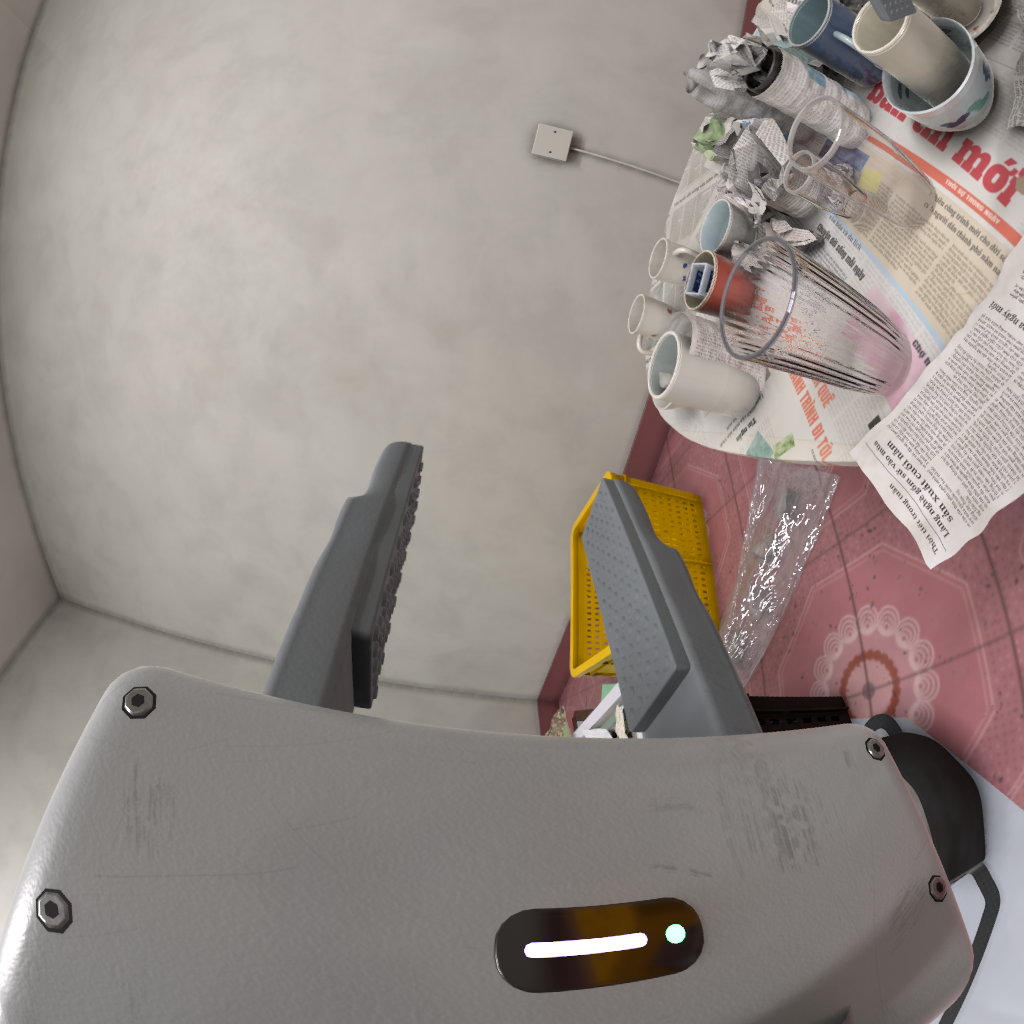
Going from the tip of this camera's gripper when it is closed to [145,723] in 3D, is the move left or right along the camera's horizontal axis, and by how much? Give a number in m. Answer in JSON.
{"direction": "left", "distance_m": 0.035}

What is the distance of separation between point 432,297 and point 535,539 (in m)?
0.83

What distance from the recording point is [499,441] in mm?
1396

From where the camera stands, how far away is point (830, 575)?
2.194 feet

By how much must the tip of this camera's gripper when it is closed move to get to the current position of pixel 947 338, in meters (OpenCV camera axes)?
(0.310, -0.112, 0.075)

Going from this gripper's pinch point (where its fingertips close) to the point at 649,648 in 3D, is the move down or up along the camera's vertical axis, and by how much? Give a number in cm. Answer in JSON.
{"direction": "down", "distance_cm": 3.7}

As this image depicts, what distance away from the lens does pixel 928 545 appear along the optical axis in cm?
24.6

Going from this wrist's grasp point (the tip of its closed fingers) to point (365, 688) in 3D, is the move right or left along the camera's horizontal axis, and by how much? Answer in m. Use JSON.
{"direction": "left", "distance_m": 0.024}

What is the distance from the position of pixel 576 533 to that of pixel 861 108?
3.905ft

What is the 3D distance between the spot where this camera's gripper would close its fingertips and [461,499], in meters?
1.35

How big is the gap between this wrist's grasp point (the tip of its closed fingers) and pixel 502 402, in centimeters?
122.8

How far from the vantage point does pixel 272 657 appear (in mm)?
1834

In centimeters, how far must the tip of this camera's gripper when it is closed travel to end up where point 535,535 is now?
142.9

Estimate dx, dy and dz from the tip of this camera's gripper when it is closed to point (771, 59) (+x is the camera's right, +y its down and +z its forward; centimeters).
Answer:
(24.7, -41.7, 10.8)

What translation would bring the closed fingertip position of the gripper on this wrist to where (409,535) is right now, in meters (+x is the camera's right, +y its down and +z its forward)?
(-0.025, 0.016, -0.026)

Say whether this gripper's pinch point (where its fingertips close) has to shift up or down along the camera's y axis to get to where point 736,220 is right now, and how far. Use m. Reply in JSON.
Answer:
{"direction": "up", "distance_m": 0.340}

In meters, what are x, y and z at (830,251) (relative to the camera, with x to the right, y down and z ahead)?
(0.311, -0.254, 0.344)

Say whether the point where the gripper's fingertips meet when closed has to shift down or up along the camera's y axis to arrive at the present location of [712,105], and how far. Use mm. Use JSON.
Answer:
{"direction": "up", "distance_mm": 435}

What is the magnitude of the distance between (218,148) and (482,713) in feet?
7.35

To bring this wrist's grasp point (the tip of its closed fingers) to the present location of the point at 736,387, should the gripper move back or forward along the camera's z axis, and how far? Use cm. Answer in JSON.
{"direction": "forward", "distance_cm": 30.9}
